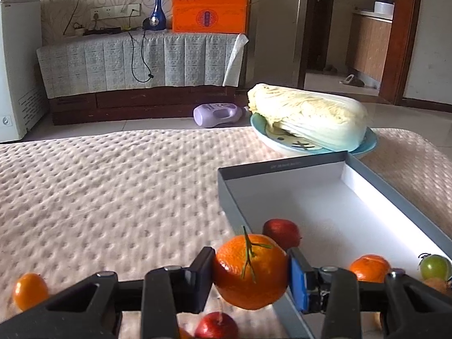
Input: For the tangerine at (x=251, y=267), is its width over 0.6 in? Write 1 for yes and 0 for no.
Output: 1
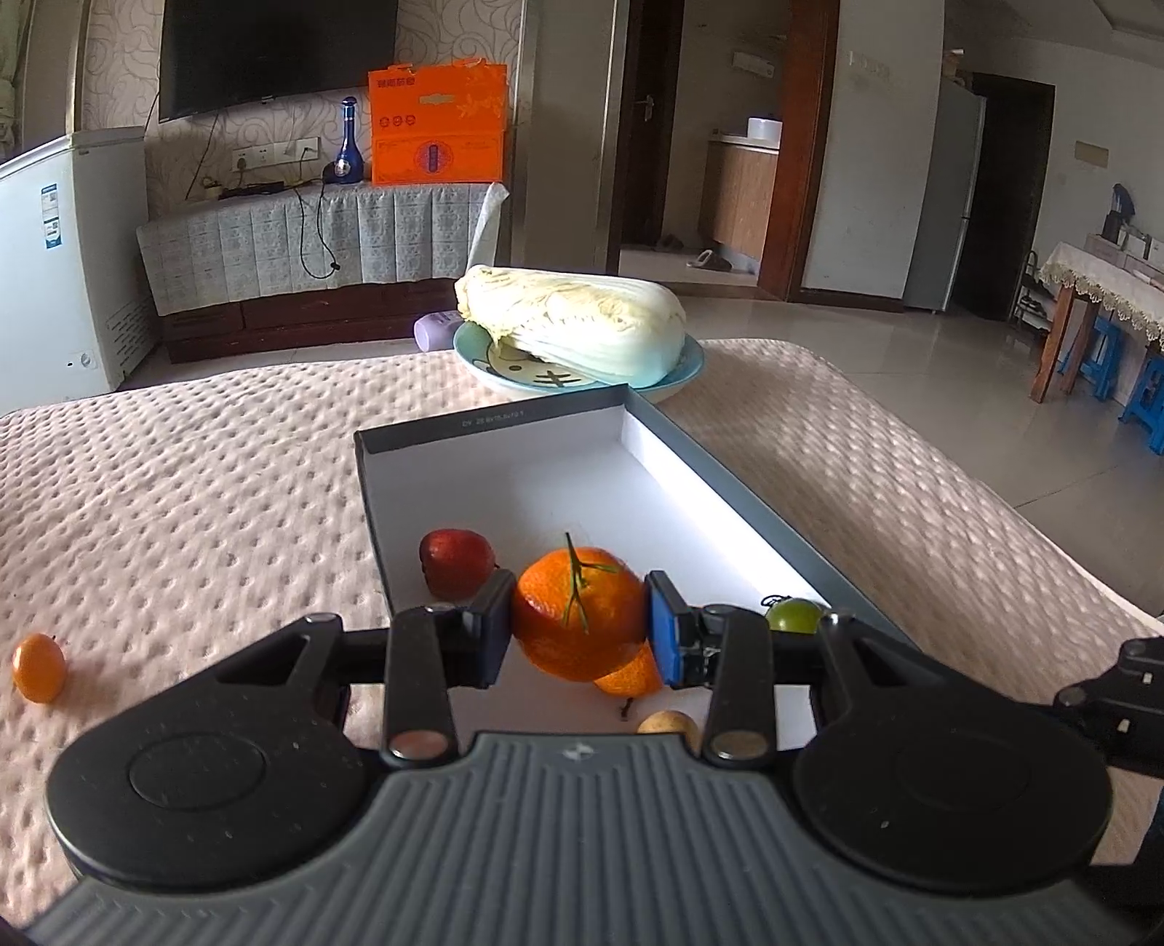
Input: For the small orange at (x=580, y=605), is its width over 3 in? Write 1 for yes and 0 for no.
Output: 0
